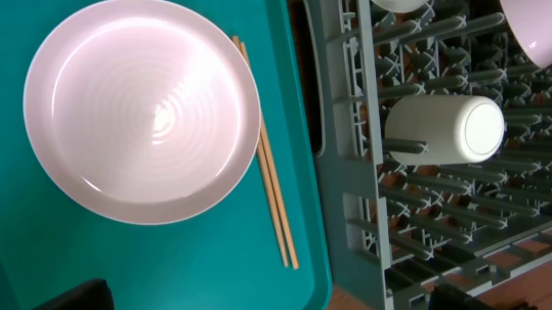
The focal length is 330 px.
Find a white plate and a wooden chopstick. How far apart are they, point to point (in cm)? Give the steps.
White plate: at (143, 111), depth: about 28.9 cm
Wooden chopstick: at (268, 171), depth: about 33.9 cm
Difference in the image plane: about 12.0 cm
Depth difference = 33.9 - 28.9 = 5.0 cm
Total distance = sqrt(difference in the image plane^2 + depth difference^2) = sqrt(12.0^2 + 5.0^2) = 13.0 cm
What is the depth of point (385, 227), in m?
0.28
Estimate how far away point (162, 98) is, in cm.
29.2
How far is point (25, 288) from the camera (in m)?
0.28
